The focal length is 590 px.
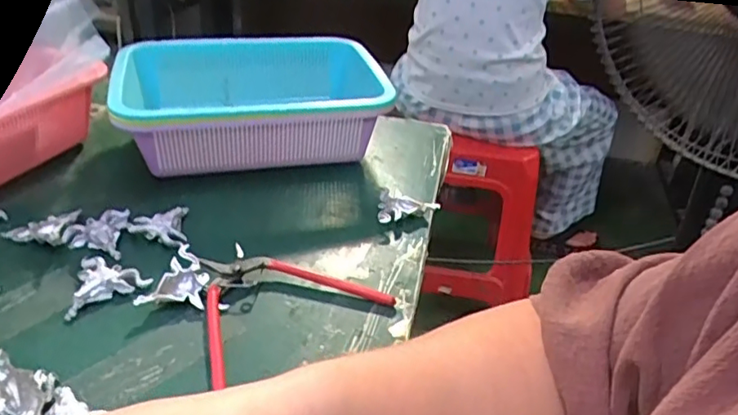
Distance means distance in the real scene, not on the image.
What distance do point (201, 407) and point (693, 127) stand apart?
0.628m

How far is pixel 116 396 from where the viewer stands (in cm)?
35.9

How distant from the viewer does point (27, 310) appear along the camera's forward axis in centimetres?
41.6

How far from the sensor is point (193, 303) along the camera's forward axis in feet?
1.388

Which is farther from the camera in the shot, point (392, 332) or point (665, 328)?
point (392, 332)

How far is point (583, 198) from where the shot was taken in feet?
5.443

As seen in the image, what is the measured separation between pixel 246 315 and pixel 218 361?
0.153 ft

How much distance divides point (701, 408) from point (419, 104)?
1042 millimetres

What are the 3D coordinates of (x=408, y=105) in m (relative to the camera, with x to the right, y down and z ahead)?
(0.083, -0.213, 1.229)

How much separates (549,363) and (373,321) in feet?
0.508

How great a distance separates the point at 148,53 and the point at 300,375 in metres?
0.492

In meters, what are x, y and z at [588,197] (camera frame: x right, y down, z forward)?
(0.621, -0.029, 1.665)

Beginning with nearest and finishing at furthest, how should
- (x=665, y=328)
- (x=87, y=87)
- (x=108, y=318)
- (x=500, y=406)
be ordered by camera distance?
(x=665, y=328)
(x=500, y=406)
(x=108, y=318)
(x=87, y=87)

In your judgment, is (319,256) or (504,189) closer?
(319,256)

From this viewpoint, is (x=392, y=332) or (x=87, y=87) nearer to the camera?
(x=392, y=332)

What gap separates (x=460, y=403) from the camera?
0.277 m

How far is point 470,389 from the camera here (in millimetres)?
283

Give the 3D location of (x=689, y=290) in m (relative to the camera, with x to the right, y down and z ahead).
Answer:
(0.129, 0.033, 0.236)

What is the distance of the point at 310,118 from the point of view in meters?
0.536

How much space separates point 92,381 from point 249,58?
0.385 m

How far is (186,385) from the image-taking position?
0.369 metres

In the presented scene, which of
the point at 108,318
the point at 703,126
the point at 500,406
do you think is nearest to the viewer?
the point at 500,406

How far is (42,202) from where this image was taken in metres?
0.523
